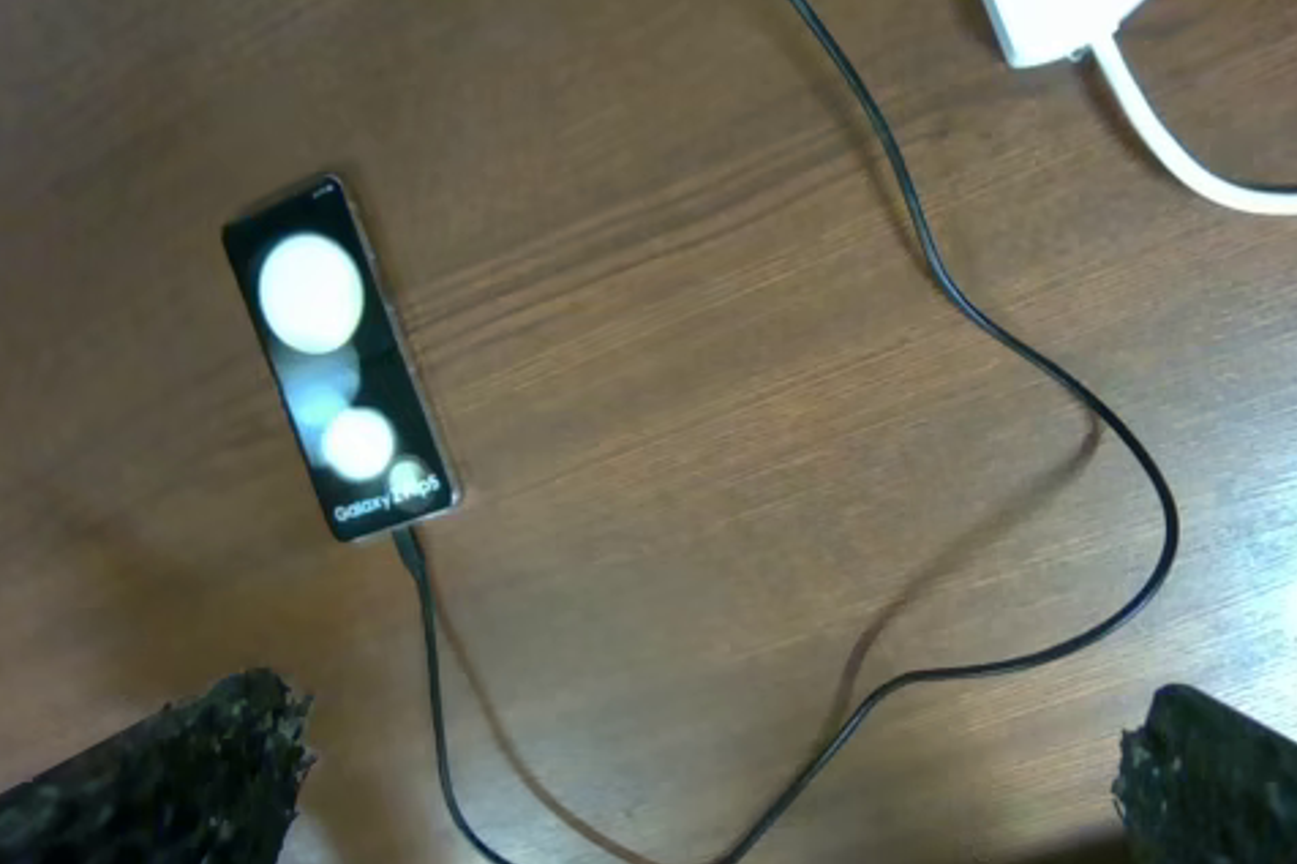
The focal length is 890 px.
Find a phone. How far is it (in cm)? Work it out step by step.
Pixel: (322, 314)
Opposite edges: (278, 194), (398, 525)
Apparent span = √((398 − 278)² + (525 − 194)²) = 352 px
Actual span ≈ 16.7 cm
Depth = focal length × actual span / apparent span = 890 × 16.7 / 352 = 42.2 cm
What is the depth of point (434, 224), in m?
0.41
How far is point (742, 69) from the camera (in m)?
0.38
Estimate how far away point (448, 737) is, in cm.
43.7
